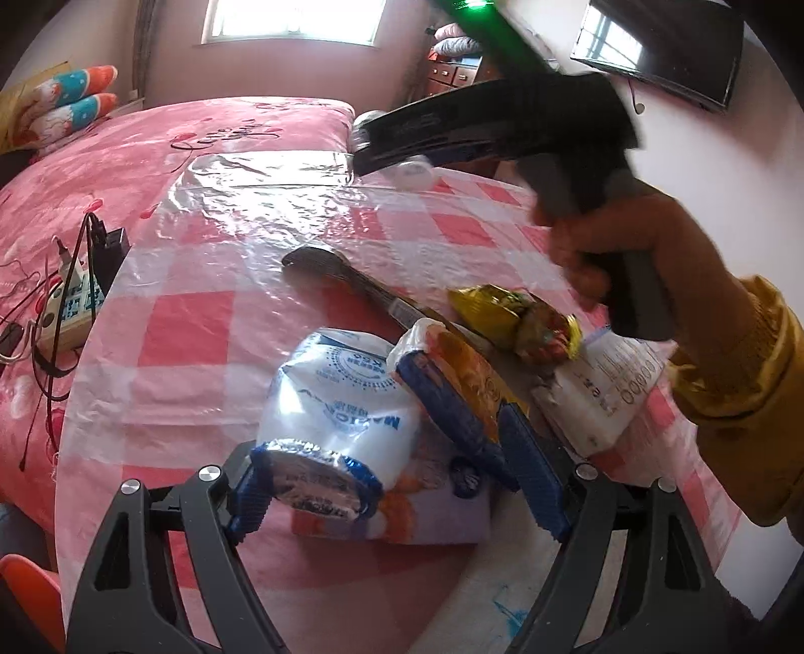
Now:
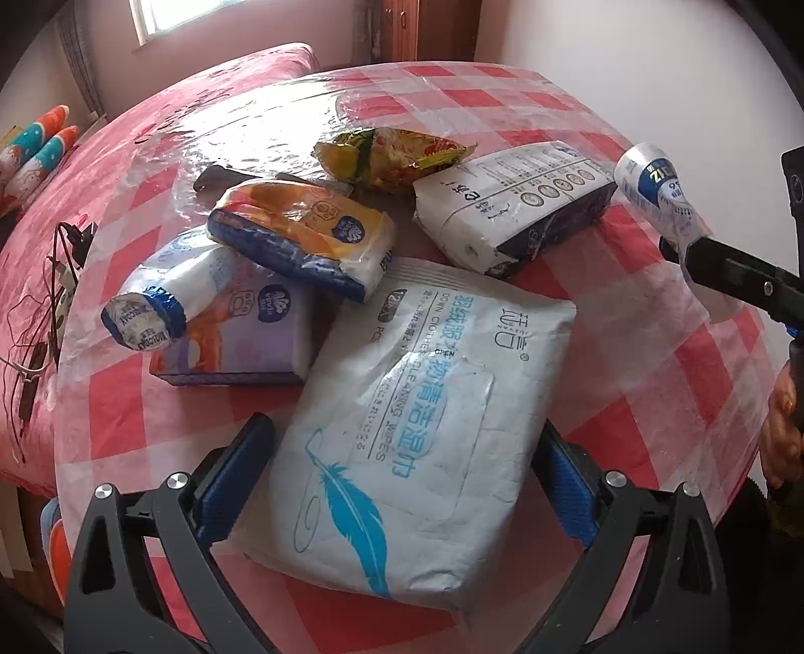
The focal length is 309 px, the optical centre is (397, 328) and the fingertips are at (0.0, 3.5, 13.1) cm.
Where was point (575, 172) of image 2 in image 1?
[644, 364]
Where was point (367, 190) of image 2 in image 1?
[499, 350]
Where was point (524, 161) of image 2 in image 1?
[616, 351]
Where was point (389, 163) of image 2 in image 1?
[534, 337]
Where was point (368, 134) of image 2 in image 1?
[526, 303]
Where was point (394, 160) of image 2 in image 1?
[538, 334]
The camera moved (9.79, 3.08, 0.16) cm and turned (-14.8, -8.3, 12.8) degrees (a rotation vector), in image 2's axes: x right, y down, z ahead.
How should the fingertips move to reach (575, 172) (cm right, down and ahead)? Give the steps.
Match in image 1: (644, 364)
Lens distortion: too large to triangulate
Depth ≈ 14.0 cm
Right of the camera ≈ 10.3 cm
Down from the camera ≈ -9.0 cm
From the fingertips = (right, down, depth) − fingertips = (10.3, -9.0, 14.0) − (0.0, 3.5, 13.1) = (10.3, -12.5, 0.9) cm
Between the fingers? no
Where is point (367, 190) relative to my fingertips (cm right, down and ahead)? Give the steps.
Match in image 1: (499, 350)
Lens distortion: small
Corrected for the turn = (499, 350) rotated by (14.8, 8.3, -12.8) degrees = (548, 238)
Disparity in x = 548 − 367 = 181 px
Pixels from centre = 548 − 397 = 151 px
Depth = (focal length × move right − pixels from centre × move ahead) / disparity = (309 × 9.79 − 151 × 0.16) / 181 = (3025.11 − 24.16) / 181 = 3000.95 / 181 = 16.6 cm
Right of the camera ≈ -1.8 cm
Down from the camera ≈ -8.0 cm
From the fingertips = (right, down, depth) − fingertips = (-1.8, -8.0, 16.6) − (0.0, 3.5, 13.1) = (-1.8, -11.5, 3.5) cm
Between the fingers? no
